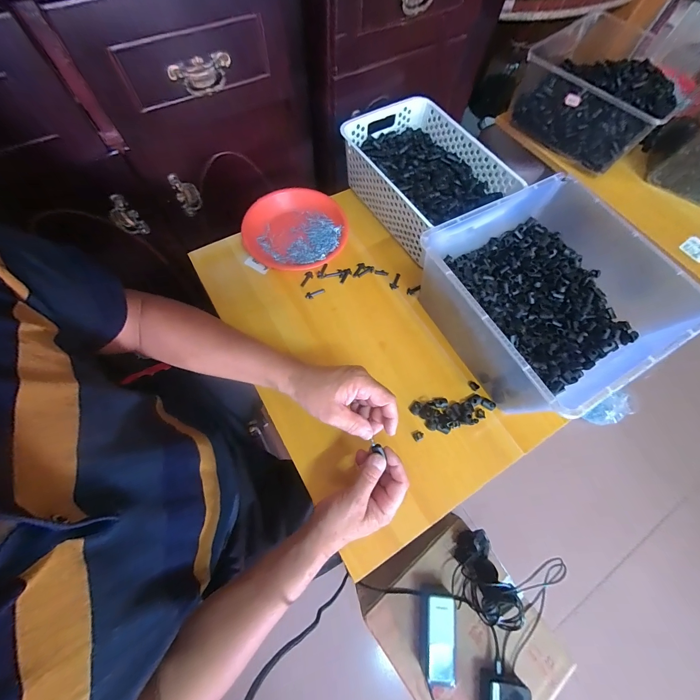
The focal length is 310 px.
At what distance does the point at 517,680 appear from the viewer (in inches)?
21.30

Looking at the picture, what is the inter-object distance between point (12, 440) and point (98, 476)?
2.51 inches

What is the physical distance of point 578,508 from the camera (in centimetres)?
92.7

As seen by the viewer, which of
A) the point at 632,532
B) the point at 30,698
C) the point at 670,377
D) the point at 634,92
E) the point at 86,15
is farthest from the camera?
the point at 670,377

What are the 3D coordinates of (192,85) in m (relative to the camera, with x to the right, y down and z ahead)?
(-0.226, -0.381, 0.441)

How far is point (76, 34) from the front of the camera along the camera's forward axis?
1.179ft

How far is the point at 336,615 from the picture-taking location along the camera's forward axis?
1160 millimetres

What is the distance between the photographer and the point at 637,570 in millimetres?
807

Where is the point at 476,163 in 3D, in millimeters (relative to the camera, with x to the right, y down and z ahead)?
(237, -351, 573)

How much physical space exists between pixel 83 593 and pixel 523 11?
1.483 metres

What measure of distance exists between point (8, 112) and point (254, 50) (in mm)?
326

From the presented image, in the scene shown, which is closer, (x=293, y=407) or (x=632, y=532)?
(x=293, y=407)

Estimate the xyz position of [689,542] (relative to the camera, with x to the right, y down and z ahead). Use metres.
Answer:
(0.906, 0.513, 0.816)

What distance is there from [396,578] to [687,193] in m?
1.047

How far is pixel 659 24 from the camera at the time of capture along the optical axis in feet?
3.456

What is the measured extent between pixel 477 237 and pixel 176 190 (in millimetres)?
546

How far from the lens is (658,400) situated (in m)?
0.972

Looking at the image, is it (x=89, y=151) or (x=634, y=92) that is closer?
(x=89, y=151)

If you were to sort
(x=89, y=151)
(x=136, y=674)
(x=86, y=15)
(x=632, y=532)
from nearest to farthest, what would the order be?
(x=136, y=674)
(x=86, y=15)
(x=89, y=151)
(x=632, y=532)

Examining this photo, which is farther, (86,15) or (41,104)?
(41,104)

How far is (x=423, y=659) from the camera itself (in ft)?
1.824

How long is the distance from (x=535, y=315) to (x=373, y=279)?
292 mm

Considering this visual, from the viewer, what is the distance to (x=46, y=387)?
0.724 feet
